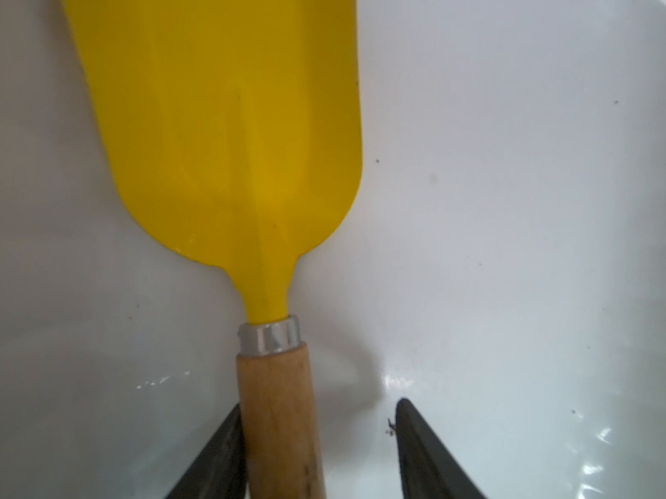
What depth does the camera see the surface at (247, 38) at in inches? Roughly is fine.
3 in
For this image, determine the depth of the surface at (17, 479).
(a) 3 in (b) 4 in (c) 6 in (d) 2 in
(a)
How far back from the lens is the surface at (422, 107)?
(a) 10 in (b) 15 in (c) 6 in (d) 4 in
(d)
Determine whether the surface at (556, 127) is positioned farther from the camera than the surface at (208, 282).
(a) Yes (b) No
(a)
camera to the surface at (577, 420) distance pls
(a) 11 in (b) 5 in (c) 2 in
(b)
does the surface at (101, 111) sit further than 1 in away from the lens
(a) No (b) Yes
(b)
